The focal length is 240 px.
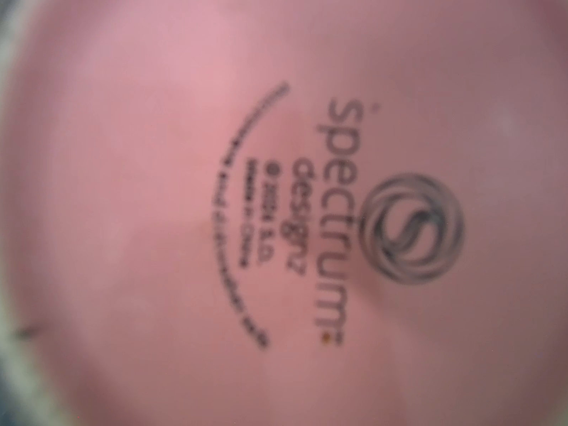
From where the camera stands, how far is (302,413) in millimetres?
59

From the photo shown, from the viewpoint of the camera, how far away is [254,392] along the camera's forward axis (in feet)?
0.173

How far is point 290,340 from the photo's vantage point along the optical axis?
0.055m

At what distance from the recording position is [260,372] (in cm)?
5.3

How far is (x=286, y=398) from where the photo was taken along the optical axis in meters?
0.063

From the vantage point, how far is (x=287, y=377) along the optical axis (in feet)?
0.246
